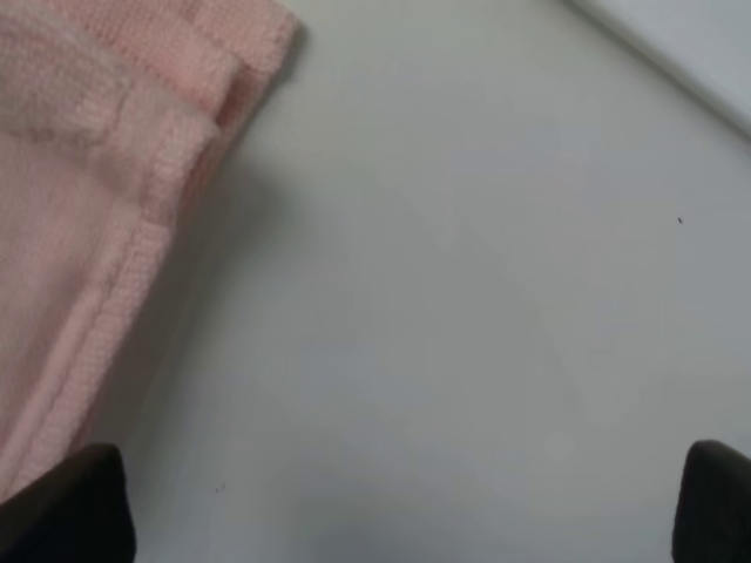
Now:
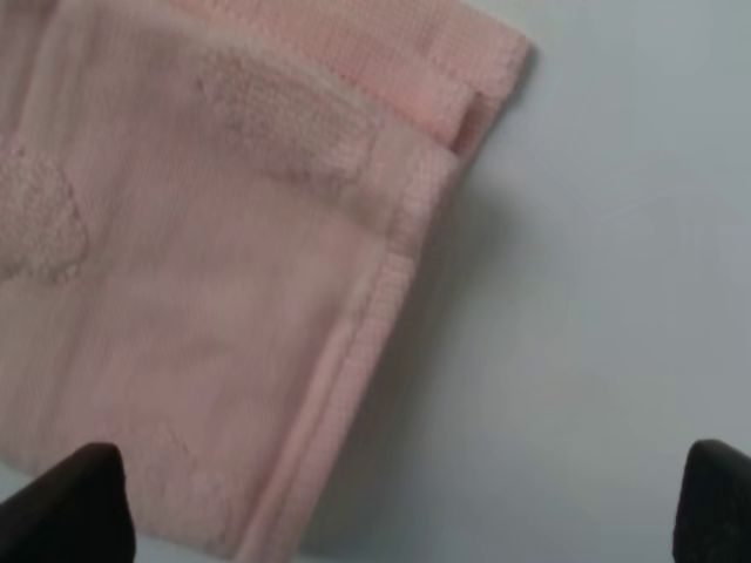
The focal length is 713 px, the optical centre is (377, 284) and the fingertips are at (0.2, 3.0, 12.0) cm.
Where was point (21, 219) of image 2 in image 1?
out of view
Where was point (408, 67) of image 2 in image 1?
[170, 30]
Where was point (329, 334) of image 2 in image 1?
[72, 304]
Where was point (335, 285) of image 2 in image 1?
[80, 251]
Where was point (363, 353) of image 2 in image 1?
[110, 324]
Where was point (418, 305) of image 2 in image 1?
[183, 285]
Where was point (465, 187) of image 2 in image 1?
[233, 161]
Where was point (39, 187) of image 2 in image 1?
out of view
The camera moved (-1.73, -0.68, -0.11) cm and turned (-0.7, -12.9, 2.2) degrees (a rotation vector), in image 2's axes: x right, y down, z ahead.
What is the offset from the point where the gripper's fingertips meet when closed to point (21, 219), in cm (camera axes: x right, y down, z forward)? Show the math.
In image 1: out of view, so can't triangulate
Estimated depth ≈ 15.5 cm
Right of the camera = (x - centre x) * depth / focal length = (21 - 377) * 15.5 / 713 = -7.7 cm
Down from the camera = (y - centre y) * depth / focal length = (219 - 284) * 15.5 / 713 = -1.4 cm
Offset = (right, down, depth) - fingertips = (-7.7, -1.4, 15.5) - (0.2, 3.0, 12.0) = (-7.9, -4.4, 3.5) cm
Is that point where the fingertips would close? no
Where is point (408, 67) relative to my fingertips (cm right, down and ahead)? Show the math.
In image 1: (170, 30)
Lens distortion: small
With the camera's turn undone = (170, 30) rotated by (0.7, 12.9, -2.2) degrees = (326, 35)
Shift in x = 326 - 408 = -82 px
Pixels from centre = 326 - 377 = -51 px
Depth = (focal length * move right - pixels from centre * move ahead) / shift = (713 * (-1.73) - (-51) * (-0.11)) / (-82) = (-1233.49 - 5.61) / (-82) = -1239.1 / (-82) = 15.1 cm
Right of the camera = (x - centre x) * depth / focal length = (408 - 377) * 15.1 / 713 = 0.7 cm
Down from the camera = (y - centre y) * depth / focal length = (67 - 284) * 15.1 / 713 = -4.6 cm
Offset = (right, down, depth) - fingertips = (0.7, -4.6, 15.1) - (0.2, 3.0, 12.0) = (0.5, -7.6, 3.1) cm
Is that point where the fingertips would close? no
